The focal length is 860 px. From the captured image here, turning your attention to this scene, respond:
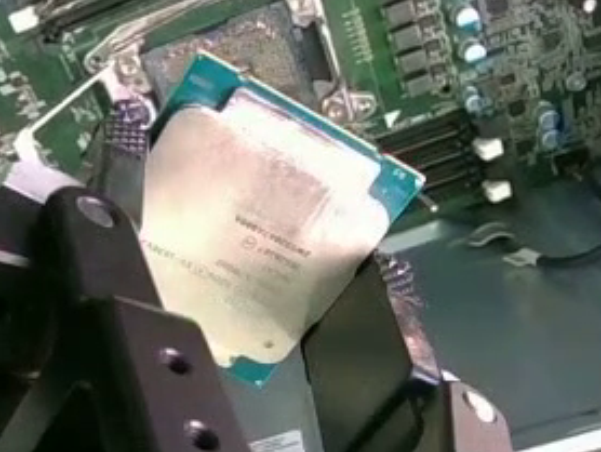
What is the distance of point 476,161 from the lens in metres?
0.371

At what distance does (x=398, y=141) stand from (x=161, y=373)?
0.958ft

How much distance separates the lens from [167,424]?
7.6cm

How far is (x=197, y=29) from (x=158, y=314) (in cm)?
25.7

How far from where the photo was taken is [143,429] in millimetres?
74

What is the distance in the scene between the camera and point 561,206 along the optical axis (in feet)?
1.222

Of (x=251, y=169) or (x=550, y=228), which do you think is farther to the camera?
(x=550, y=228)

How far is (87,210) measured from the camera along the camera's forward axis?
0.358ft

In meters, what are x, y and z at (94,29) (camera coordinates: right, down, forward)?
(-0.080, -0.076, 0.329)

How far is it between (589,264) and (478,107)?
7.6cm

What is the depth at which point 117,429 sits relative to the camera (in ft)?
0.251

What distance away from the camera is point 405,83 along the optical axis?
0.354 metres

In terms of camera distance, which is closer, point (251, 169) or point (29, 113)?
point (251, 169)

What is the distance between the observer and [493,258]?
0.363 m

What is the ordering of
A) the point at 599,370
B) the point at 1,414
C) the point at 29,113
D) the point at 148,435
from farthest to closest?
the point at 29,113 → the point at 599,370 → the point at 1,414 → the point at 148,435

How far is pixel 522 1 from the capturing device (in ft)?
1.136

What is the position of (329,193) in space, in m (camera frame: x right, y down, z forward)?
(0.004, -0.005, 0.144)

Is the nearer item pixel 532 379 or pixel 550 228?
pixel 532 379

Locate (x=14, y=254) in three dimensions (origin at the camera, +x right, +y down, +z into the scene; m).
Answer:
(-0.035, 0.003, 0.101)

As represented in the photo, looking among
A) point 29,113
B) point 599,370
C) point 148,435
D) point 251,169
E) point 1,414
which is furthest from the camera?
point 29,113

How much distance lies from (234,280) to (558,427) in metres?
0.153

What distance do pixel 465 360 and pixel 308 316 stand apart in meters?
0.171

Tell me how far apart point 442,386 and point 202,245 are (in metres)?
0.046
